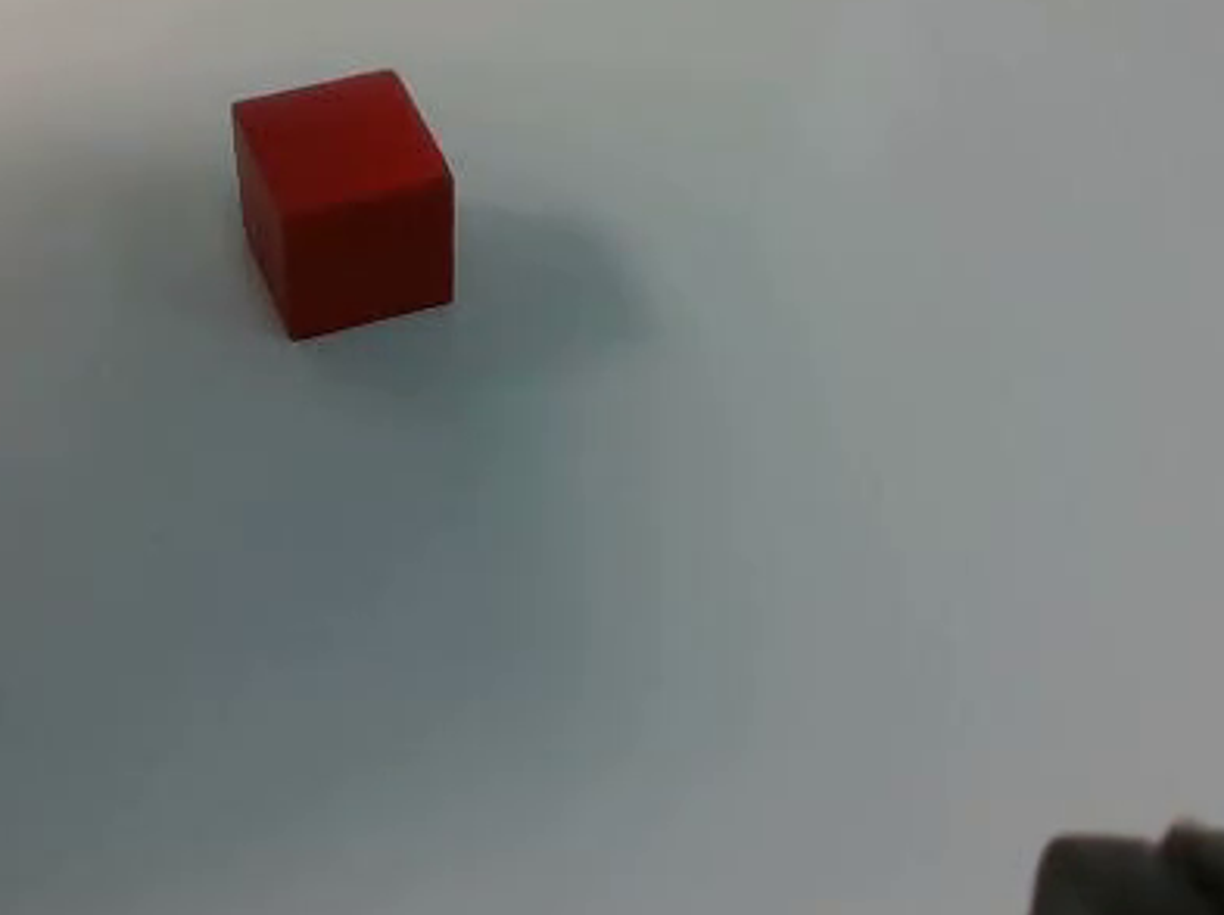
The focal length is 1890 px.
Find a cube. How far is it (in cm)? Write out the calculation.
Position in the image: (344, 206)
Edges: (323, 81), (373, 322)
Apparent span = √((373 - 323)² + (322 - 81)²) = 246 px
Real span ≈ 6.9 cm
Depth = focal length × real span / apparent span = 1890 × 6.9 / 246 = 53.0 cm
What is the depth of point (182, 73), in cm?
61.7
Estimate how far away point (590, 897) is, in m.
0.420
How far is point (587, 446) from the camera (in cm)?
50.9
